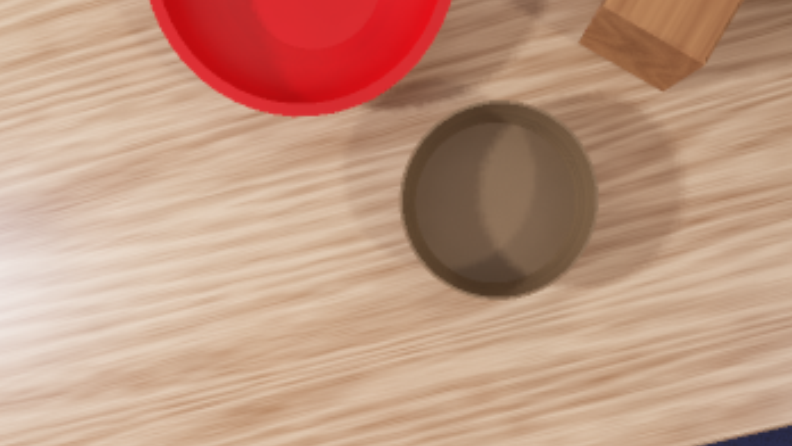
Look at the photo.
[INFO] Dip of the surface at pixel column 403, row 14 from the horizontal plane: 35 deg
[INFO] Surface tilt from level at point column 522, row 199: 0 deg
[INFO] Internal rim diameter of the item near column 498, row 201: 68 mm
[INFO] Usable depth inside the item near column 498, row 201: 23 mm
